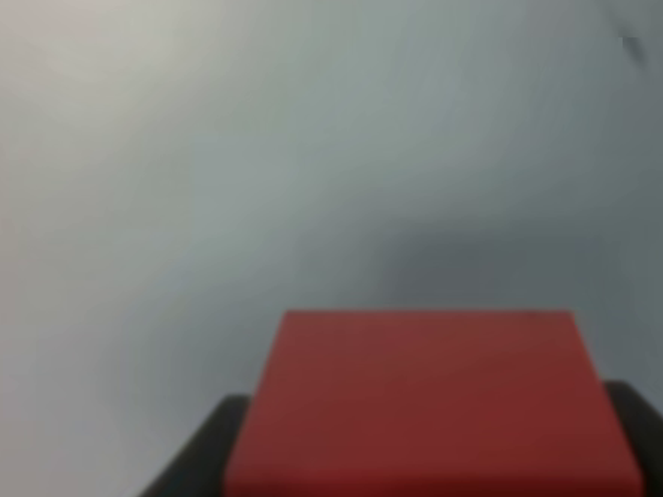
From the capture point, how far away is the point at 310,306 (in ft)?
0.598

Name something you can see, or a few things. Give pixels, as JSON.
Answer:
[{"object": "red cube", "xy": [431, 431]}]

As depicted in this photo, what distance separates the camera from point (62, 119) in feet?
0.560

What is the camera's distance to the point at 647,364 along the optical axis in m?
0.186

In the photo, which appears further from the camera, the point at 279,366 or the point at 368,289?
the point at 368,289

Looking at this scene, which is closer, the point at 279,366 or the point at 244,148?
the point at 279,366

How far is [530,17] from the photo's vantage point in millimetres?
166

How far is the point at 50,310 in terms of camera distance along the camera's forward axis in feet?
0.593

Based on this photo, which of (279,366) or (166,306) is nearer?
(279,366)

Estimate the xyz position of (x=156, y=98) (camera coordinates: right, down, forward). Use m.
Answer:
(-0.033, -0.028, 0.170)

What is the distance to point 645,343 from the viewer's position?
18.5 centimetres

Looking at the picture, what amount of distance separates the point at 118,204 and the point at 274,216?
30 mm

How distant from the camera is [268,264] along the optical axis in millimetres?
179

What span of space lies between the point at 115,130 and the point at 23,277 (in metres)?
0.034

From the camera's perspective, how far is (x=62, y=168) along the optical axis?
6.82 inches

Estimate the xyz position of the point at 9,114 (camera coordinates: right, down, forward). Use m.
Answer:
(-0.059, -0.025, 0.170)

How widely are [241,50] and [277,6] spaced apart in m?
0.010

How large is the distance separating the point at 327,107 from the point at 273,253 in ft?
0.101
